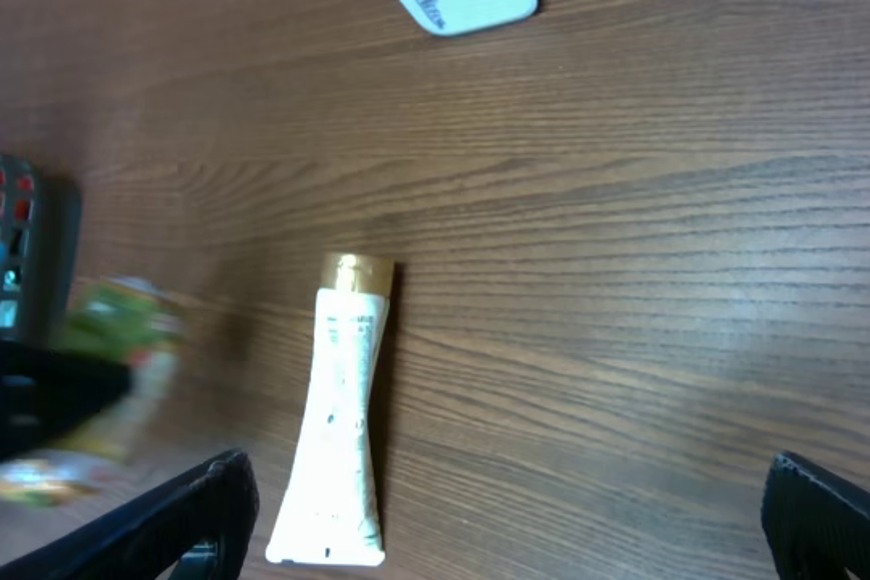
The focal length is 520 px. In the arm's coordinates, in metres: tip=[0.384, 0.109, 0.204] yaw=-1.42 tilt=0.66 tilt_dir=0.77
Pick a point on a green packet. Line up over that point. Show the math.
Green packet: at (123, 323)
Where the gripper would land: (668, 385)
Offset right in the picture ≈ -0.321 m
Offset up in the picture ≈ 0.032 m
Picture right, in the arm's axes = (cos(yaw), sin(yaw)) = (cos(-1.42), sin(-1.42)) = (0.150, -0.989)
Picture up, in the arm's axes = (-sin(yaw), cos(yaw)) = (0.989, 0.150)
Move = offset right * picture right + offset up * picture up = -0.321 * (0.150, -0.989) + 0.032 * (0.989, 0.150) = (-0.017, 0.322) m
Target = tip + move = (0.384, 0.109) + (-0.017, 0.322) = (0.367, 0.431) m
Distance to move = sqrt((-0.017)^2 + 0.322^2) = 0.322 m
Lined up before the move (within 0.02 m)? 0.322 >= 0.02, so no
